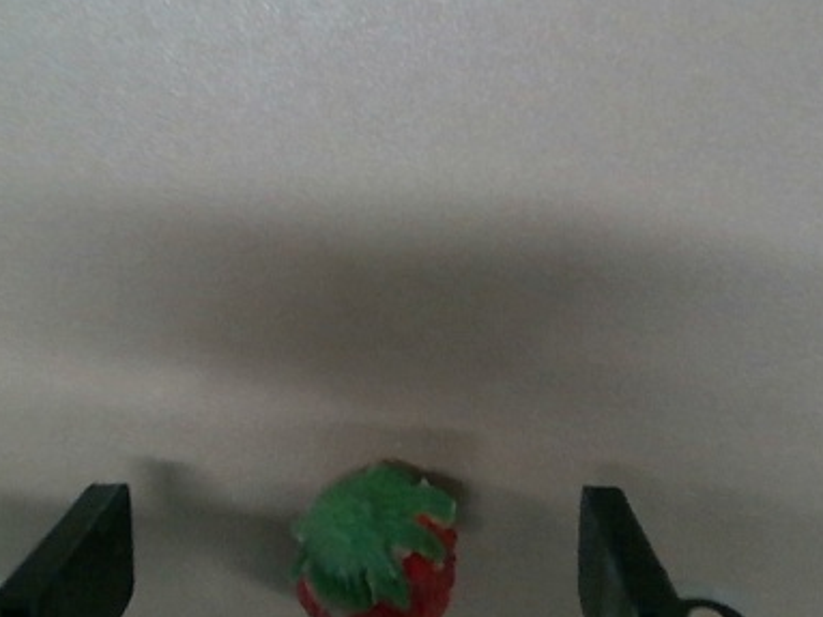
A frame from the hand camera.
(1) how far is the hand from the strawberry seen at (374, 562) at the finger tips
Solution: Around 0.016 metres to the strawberry seen at (374, 562).
